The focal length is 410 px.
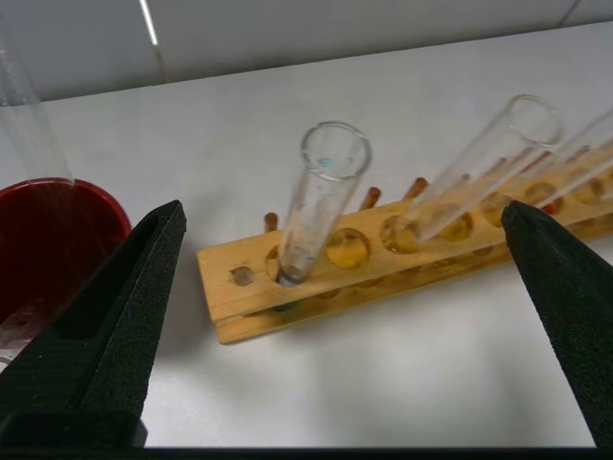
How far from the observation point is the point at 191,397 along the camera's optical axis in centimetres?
25.3

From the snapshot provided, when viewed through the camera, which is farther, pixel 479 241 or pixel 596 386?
pixel 479 241

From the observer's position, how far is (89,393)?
68 mm

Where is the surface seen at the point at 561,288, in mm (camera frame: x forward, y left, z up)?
(95, -59, -14)

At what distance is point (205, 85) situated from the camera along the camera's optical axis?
1.148ft

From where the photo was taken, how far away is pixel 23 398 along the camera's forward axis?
6.4cm

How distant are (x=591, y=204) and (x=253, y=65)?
28.0 centimetres

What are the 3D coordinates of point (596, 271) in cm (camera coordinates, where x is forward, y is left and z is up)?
(9.0, -6.4, -0.9)

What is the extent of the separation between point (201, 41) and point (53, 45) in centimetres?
10.4

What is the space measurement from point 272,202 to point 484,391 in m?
0.196

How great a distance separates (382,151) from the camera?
1.110 ft

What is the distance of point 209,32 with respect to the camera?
318 millimetres

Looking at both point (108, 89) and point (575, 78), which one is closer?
point (108, 89)

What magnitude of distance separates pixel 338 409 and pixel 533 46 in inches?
15.47

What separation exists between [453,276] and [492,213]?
3.02 inches

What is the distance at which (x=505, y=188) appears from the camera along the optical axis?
0.222 meters

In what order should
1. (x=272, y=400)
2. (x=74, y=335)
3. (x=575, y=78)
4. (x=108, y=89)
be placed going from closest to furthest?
(x=74, y=335)
(x=272, y=400)
(x=108, y=89)
(x=575, y=78)

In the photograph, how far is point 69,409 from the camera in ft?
0.207

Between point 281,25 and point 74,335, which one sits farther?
point 281,25

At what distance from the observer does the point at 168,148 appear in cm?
32.2

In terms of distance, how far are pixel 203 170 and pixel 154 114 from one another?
68 mm

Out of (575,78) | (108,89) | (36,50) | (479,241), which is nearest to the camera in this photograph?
(479,241)

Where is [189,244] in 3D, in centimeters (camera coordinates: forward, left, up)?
(29.3, 8.2, -1.0)
